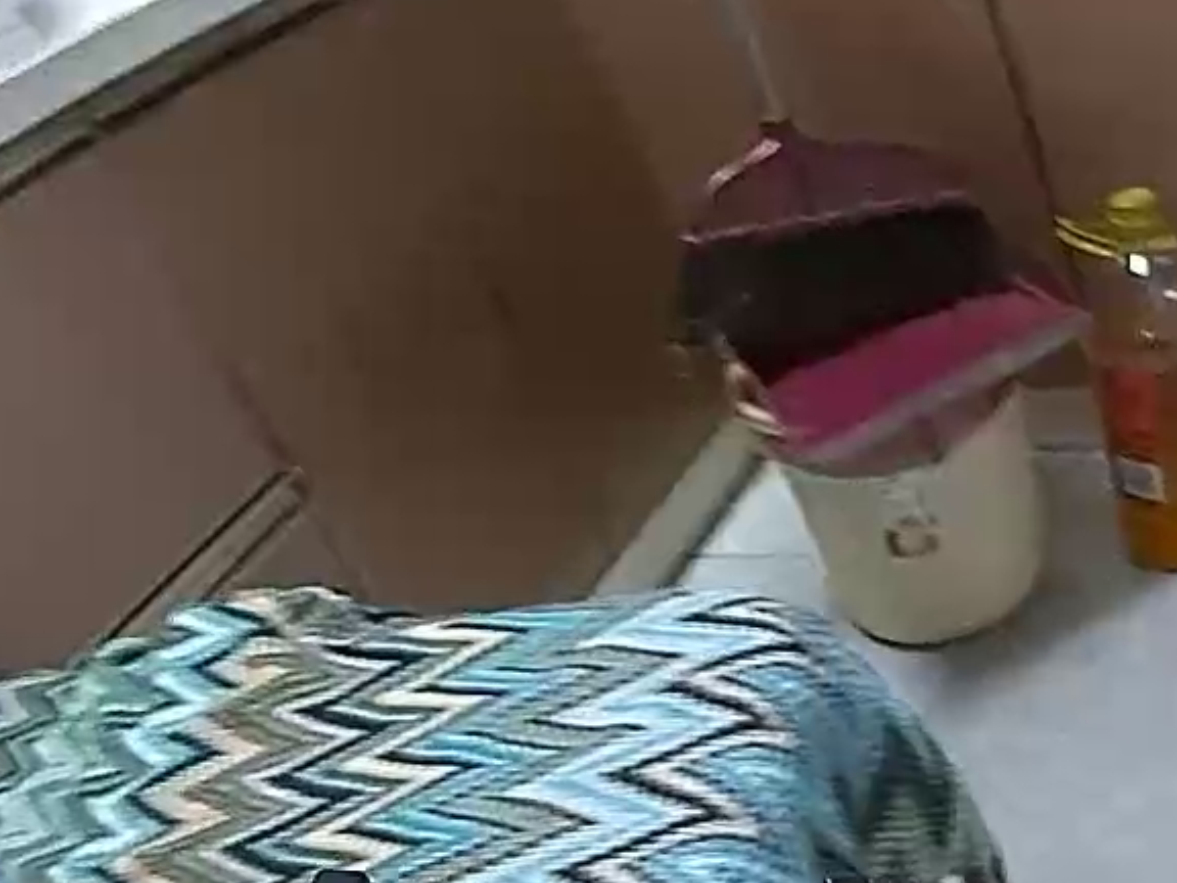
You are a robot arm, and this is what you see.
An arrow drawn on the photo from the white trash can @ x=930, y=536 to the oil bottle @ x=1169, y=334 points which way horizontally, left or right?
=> Right.
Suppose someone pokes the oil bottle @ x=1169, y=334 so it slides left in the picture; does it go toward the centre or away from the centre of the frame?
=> Toward the centre.
